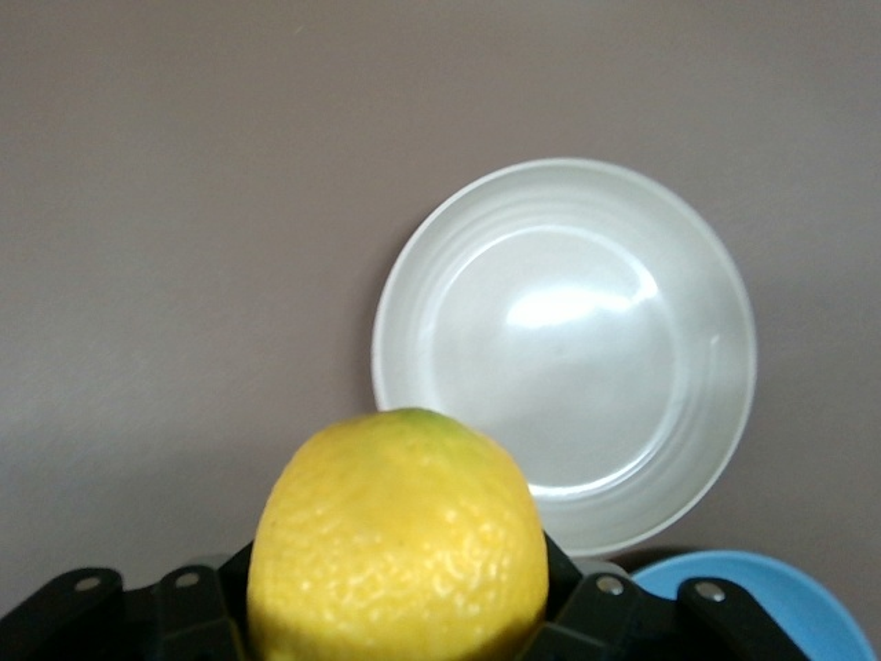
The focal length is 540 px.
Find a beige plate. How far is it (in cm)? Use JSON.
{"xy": [563, 351], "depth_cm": 28.1}
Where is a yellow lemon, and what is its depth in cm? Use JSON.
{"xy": [399, 546], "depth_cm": 10.0}
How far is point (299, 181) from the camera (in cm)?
27.4
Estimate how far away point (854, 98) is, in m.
0.320
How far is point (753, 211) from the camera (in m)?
0.307
